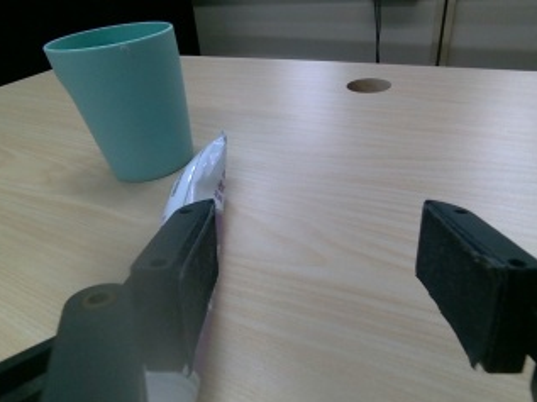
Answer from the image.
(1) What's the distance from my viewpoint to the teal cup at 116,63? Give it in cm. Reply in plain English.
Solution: From the lens, the teal cup at 116,63 is about 22.5 cm away.
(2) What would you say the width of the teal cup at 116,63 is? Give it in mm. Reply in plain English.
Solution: The real width of the teal cup at 116,63 is roughly 71 mm.
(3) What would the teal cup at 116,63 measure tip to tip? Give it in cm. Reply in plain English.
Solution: A ruler laid along the teal cup at 116,63 would read about 12.3 cm.
